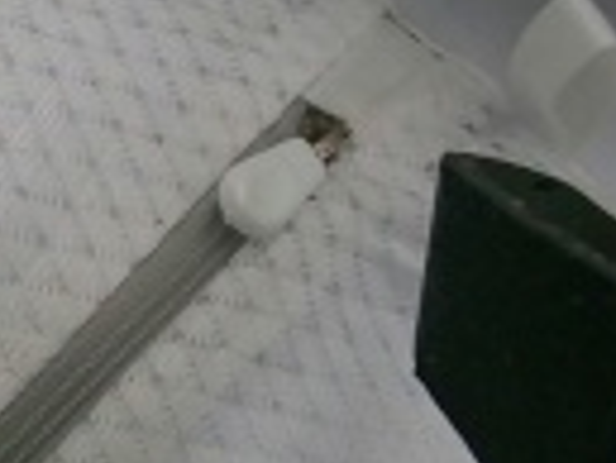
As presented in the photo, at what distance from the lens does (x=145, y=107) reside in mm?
159

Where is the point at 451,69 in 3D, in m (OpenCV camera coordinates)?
(0.023, -0.027, 0.182)

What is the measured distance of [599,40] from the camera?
0.490 ft

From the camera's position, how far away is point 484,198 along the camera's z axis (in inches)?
4.36

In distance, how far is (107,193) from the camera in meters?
0.151

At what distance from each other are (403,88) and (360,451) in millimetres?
60

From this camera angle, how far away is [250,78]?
17.0 centimetres

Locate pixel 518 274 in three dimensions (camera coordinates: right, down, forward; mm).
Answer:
(19, 4, 103)

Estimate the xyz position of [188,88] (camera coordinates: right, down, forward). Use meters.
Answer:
(-0.019, -0.023, 0.164)

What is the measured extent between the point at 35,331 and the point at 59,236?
0.59 inches

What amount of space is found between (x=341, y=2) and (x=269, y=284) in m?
0.055

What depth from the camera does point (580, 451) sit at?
3.68 inches

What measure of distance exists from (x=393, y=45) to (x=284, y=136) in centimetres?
2.8

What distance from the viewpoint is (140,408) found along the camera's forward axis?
141 mm

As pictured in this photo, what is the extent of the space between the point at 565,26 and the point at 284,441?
69 millimetres

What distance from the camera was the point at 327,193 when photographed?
0.545ft

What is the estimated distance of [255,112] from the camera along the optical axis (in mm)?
168
